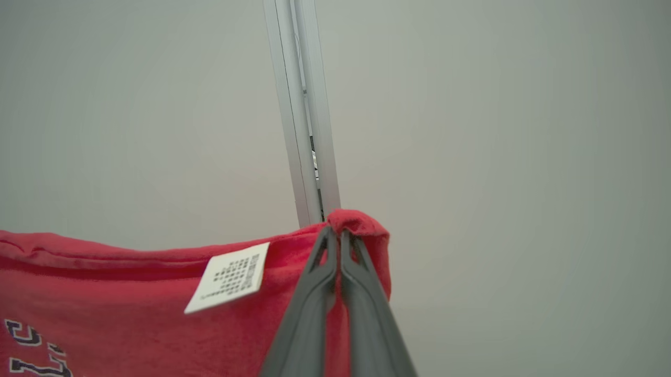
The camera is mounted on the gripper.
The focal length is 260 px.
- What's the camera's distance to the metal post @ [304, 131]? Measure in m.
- Estimated at 0.367 m.
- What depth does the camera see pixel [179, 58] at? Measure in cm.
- Depth: 38.6 cm.
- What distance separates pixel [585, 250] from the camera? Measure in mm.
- 315 mm or so.
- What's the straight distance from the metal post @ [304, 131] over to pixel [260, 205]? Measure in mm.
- Somewhere around 142 mm.
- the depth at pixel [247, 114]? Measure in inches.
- 15.2 in or so.
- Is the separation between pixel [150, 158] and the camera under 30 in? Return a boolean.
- true
